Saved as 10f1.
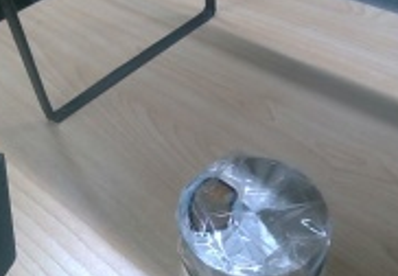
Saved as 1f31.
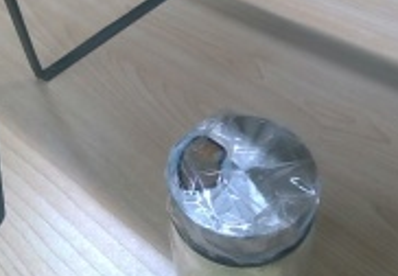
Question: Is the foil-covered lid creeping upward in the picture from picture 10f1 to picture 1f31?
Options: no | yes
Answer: yes

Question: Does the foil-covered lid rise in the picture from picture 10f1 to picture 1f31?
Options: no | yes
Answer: yes

